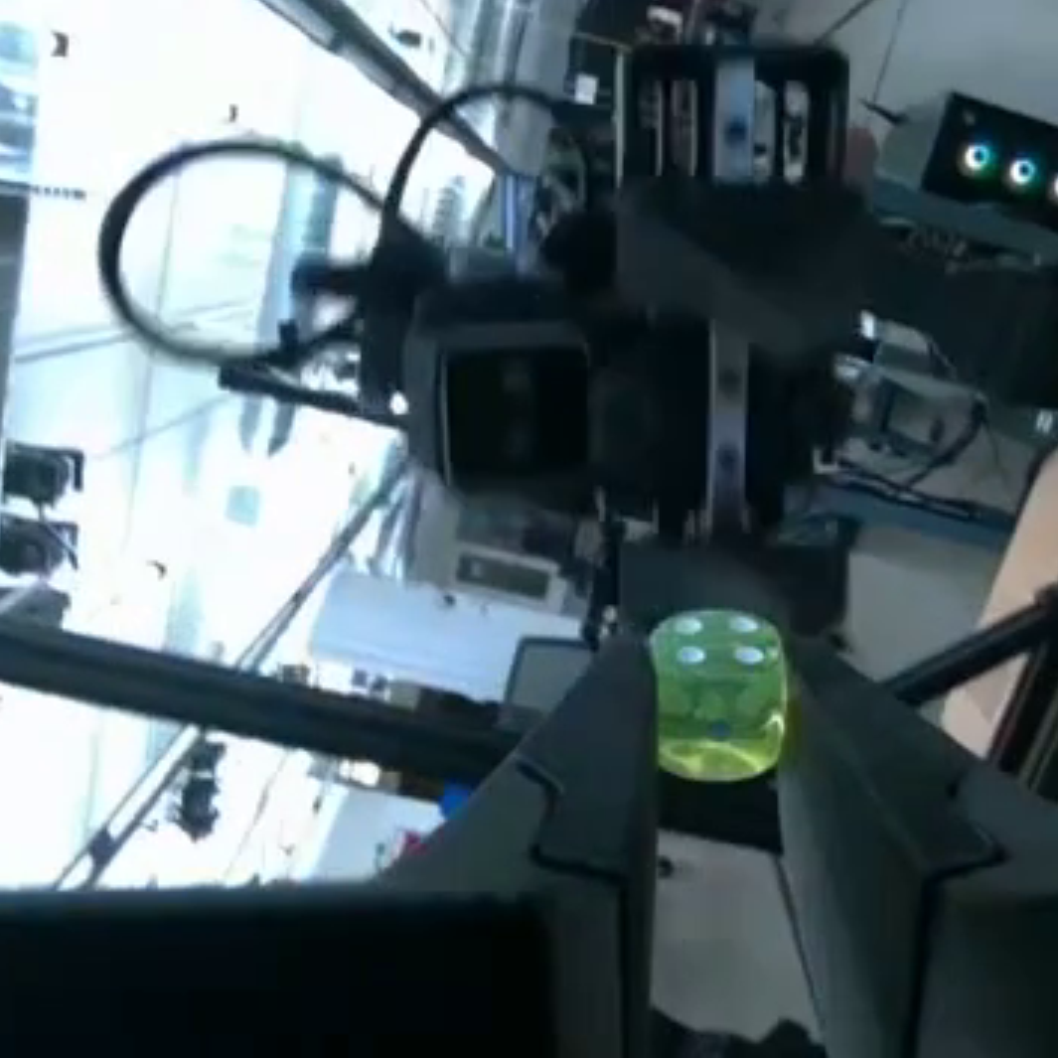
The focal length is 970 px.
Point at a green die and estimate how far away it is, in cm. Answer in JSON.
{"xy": [719, 701], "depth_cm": 9.9}
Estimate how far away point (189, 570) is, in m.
4.15
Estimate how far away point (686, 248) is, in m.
0.22
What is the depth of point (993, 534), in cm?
191.8
